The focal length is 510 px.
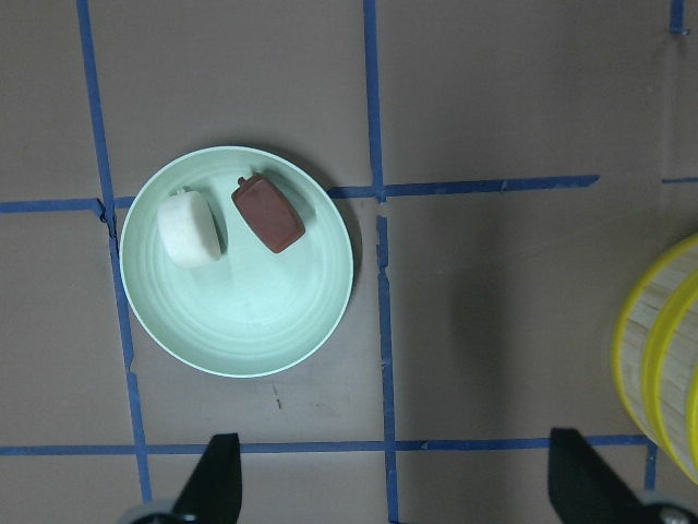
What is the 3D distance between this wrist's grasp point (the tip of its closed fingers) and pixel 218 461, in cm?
5.7

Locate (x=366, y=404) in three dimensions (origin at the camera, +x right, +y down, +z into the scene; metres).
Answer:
(0.014, 0.132, 0.477)

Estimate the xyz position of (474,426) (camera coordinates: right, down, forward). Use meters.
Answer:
(0.115, 0.152, 0.474)

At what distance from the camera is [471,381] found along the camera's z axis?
0.467 m

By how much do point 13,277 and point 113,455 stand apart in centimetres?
19.7

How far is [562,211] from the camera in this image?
43.7 cm

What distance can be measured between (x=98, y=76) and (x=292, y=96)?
0.171m

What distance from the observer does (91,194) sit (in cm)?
45.7

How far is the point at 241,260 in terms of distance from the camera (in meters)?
0.455

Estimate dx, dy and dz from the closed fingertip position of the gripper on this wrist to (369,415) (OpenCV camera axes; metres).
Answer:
(0.004, 0.086, 0.318)

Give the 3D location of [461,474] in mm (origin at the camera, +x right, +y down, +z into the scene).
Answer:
(105, 201, 484)

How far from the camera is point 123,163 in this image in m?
0.451

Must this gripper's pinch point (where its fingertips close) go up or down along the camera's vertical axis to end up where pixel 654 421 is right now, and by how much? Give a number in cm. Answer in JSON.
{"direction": "down", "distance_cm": 6.3}

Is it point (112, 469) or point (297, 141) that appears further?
point (112, 469)

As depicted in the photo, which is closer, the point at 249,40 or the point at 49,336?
the point at 249,40

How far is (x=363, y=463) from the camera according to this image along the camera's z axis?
1.599ft

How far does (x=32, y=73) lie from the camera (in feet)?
1.447

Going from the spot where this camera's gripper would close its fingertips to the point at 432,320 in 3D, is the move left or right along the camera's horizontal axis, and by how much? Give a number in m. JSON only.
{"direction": "right", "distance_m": 0.061}

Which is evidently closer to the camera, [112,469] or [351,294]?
[351,294]

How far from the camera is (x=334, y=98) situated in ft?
1.417

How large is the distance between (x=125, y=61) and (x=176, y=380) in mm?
291

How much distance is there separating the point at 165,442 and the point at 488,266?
35.1 centimetres

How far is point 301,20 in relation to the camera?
42.3 cm

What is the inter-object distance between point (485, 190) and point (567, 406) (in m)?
0.214

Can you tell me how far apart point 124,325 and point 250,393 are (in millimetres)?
134
